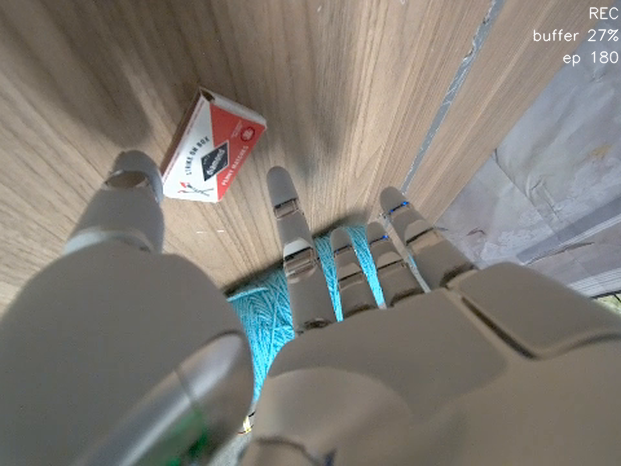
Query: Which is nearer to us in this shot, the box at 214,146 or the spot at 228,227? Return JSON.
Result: {"result": "box at 214,146"}
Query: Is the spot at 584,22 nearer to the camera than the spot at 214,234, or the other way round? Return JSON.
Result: {"result": "spot at 214,234"}
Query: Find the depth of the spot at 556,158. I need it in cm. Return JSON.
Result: {"result_cm": 45.0}
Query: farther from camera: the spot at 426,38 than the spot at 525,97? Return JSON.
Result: {"result": false}
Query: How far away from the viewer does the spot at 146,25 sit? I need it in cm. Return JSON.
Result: {"result_cm": 10.6}
